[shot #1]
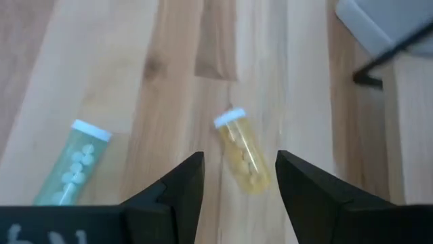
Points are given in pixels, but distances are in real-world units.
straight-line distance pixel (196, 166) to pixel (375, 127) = 20 cm.
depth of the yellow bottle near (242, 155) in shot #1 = 18 cm.
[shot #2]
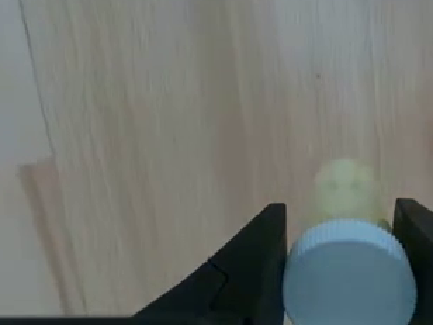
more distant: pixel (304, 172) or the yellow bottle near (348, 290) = Pixel (304, 172).
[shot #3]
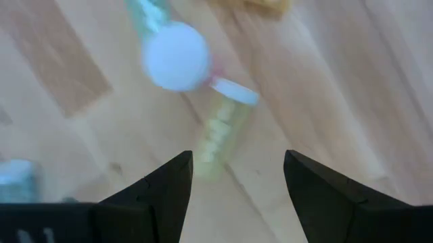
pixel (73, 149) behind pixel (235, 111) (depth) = 2 cm.
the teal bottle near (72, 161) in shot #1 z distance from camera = 16 cm.
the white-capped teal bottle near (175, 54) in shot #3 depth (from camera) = 8 cm.
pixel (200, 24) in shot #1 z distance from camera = 21 cm.
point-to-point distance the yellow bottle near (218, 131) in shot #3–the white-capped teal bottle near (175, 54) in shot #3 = 8 cm.
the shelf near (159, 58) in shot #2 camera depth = 16 cm.
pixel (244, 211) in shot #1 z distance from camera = 17 cm.
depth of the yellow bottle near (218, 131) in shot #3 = 15 cm.
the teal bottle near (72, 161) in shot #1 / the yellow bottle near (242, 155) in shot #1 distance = 13 cm.
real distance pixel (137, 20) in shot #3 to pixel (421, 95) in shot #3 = 18 cm.
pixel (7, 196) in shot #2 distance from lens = 21 cm.
